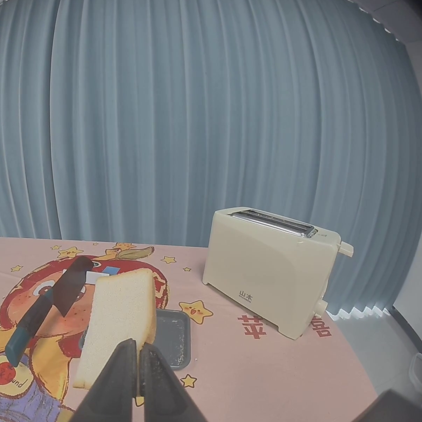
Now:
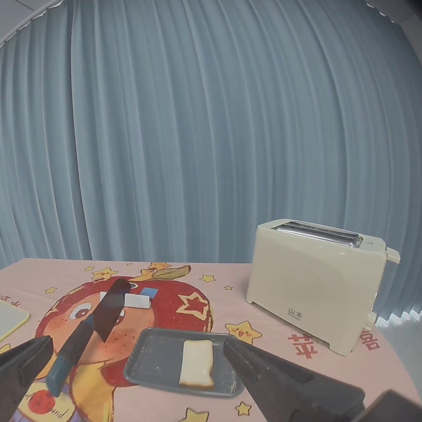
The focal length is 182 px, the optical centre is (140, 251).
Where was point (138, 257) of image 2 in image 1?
[107, 237]
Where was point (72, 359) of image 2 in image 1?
[30, 331]
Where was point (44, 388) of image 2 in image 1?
[6, 360]
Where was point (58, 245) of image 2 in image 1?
[27, 224]
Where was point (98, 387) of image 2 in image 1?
[55, 358]
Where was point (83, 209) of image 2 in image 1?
[54, 188]
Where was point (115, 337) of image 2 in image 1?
[75, 312]
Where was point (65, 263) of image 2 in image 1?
[32, 242]
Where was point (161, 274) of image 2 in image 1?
[125, 254]
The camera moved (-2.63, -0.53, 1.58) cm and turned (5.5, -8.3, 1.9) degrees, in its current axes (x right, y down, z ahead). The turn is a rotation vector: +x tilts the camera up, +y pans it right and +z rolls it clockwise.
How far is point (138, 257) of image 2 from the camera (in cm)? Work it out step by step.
Match in image 1: (107, 237)
Lens distortion: small
With the camera's turn undone = (107, 237) rotated by (-5.5, 8.3, -1.9) degrees = (134, 255)
Disparity in x = 134 - 138 = -4 px, too small to triangulate
Estimated depth ≈ 121.1 cm
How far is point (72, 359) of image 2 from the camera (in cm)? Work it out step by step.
Match in image 1: (30, 331)
Lens distortion: too large to triangulate
Estimated depth ≈ 19.6 cm
